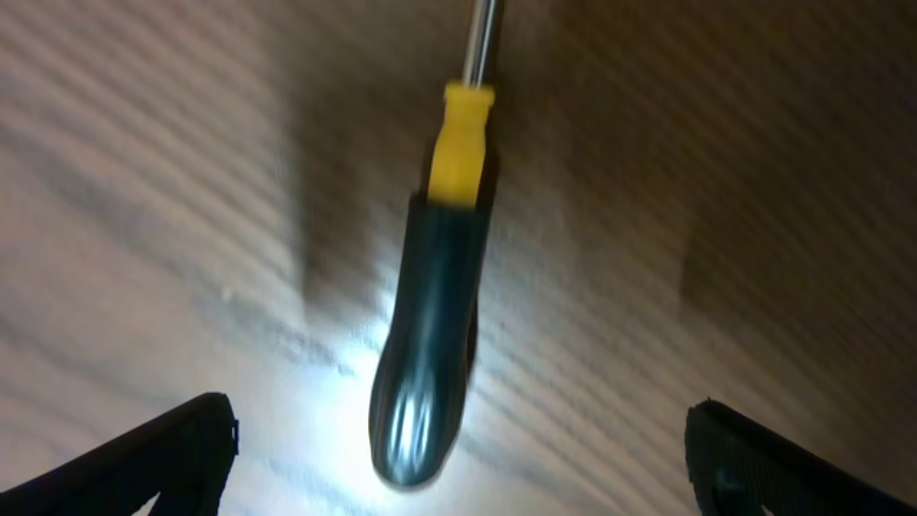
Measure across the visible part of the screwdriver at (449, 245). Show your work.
Actual size ~ 1.9 cm
Edges: (404, 236), (484, 252)
Size in pixels = sqrt((484 - 404)**2 + (252 - 236)**2) = 82 px
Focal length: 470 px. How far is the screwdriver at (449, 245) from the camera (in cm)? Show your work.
Distance = focal length * actual size / size in pixels = 470 * 1.9 / 82 = 10.9 cm
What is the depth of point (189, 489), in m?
0.083
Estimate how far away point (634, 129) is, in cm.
10.5
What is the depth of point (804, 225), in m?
0.110
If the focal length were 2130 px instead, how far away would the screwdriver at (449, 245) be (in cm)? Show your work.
Distance = focal length * actual size / size in pixels = 2130 * 1.9 / 82 = 49.4 cm
